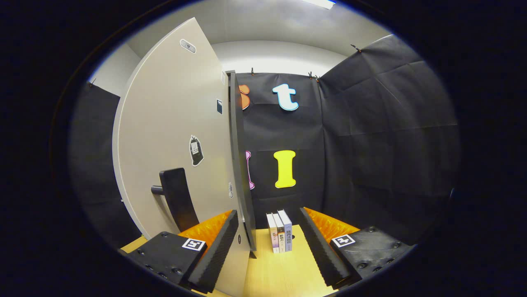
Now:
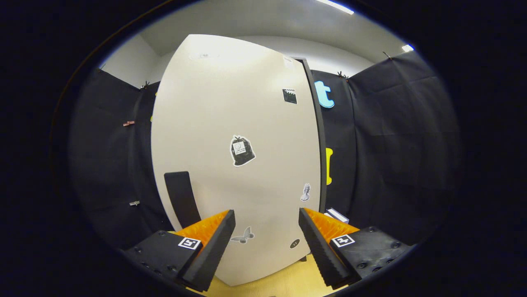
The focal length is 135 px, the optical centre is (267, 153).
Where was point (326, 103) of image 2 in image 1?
[288, 106]
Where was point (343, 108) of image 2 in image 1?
[310, 109]
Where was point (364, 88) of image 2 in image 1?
[333, 87]
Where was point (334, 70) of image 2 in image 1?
[304, 71]
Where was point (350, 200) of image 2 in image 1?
[322, 203]
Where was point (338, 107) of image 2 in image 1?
[304, 109]
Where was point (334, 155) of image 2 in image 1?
[297, 157]
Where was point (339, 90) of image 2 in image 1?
[308, 92]
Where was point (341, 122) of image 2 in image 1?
[305, 123]
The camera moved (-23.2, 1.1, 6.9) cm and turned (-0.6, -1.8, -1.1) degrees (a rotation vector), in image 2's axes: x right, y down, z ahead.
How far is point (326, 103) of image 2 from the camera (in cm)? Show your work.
In image 1: (288, 106)
Lens distortion: too large to triangulate
Depth ~ 86.5 cm
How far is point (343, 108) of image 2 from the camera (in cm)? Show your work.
In image 1: (310, 109)
Lens distortion: too large to triangulate
Depth ~ 89.9 cm
